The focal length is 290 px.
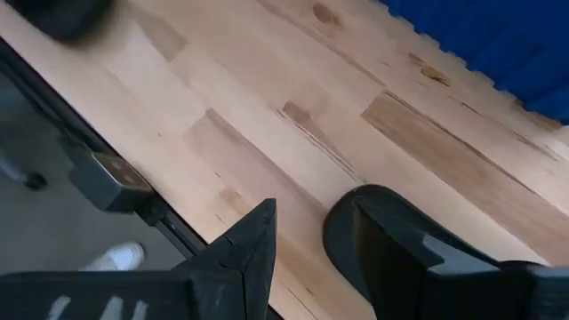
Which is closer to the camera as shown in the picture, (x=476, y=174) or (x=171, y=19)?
(x=476, y=174)

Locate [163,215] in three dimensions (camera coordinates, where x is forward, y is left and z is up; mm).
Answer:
(268, 118, -52)

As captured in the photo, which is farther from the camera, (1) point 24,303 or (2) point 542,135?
(2) point 542,135

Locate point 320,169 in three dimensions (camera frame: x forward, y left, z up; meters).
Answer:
(0.271, -0.028, -0.009)

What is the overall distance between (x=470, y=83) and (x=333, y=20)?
0.495ft

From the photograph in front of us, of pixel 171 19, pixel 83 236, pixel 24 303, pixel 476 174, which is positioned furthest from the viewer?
pixel 83 236

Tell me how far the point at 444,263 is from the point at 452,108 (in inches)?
10.18

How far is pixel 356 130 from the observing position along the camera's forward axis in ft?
0.91

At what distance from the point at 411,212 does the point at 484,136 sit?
113mm

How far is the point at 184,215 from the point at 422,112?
9.67 inches

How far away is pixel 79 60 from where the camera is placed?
0.31m

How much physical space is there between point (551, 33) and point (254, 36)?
0.25 metres

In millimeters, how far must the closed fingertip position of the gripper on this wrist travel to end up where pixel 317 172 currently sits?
162

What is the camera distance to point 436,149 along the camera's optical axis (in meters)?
0.27

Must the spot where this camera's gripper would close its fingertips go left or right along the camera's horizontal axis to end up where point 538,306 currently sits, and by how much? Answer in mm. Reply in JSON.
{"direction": "right", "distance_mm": 21}

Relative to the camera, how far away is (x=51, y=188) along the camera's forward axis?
1164 mm

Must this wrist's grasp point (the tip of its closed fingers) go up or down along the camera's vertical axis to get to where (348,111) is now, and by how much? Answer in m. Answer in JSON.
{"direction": "up", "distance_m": 0.066}

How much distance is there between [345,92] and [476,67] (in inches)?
4.99

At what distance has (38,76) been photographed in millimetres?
311

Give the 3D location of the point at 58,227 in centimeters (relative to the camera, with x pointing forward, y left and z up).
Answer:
(112.4, 91.1, -26.3)

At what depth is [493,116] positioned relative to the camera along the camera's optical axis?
0.894 ft

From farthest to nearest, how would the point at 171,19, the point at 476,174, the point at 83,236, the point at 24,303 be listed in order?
1. the point at 83,236
2. the point at 171,19
3. the point at 476,174
4. the point at 24,303

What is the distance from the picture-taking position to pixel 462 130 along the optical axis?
271mm

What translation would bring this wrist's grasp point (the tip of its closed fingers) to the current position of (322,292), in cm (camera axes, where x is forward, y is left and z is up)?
(13.9, -1.7, -9.5)

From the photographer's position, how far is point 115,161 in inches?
9.87

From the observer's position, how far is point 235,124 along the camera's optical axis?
285 millimetres

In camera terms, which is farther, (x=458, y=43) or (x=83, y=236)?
(x=83, y=236)
